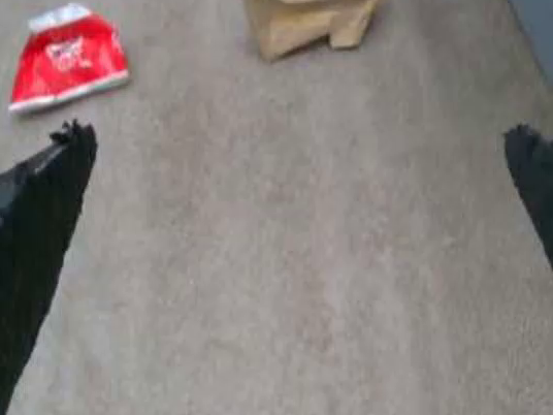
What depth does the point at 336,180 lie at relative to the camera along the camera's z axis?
0.553 metres

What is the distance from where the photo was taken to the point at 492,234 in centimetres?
49.9

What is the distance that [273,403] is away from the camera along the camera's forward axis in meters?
0.455

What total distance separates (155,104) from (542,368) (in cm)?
47.9

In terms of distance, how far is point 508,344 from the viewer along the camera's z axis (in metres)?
0.450

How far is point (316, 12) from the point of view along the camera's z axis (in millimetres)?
630

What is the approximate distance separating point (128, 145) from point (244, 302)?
23.3 centimetres

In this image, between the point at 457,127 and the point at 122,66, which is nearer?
the point at 457,127

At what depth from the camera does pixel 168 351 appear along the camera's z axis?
0.490 metres

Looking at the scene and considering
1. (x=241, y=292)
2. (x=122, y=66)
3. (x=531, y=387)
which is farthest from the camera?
(x=122, y=66)

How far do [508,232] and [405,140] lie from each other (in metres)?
0.128

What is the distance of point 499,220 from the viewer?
1.655ft

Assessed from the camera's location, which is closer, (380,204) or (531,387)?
(531,387)

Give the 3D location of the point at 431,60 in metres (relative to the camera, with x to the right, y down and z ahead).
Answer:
(0.191, -0.136, 0.615)

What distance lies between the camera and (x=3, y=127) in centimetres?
67.1

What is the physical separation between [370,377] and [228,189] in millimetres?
217

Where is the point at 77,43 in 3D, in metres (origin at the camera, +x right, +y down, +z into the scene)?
(-0.271, -0.168, 0.667)

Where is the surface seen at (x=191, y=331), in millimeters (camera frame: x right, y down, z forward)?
(-82, 89, 496)

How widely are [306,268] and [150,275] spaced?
16.4cm

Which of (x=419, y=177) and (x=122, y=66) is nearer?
(x=419, y=177)

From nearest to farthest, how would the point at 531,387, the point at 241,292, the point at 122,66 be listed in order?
the point at 531,387 < the point at 241,292 < the point at 122,66

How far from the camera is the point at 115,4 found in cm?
76.5

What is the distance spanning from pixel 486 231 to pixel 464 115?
4.62 inches
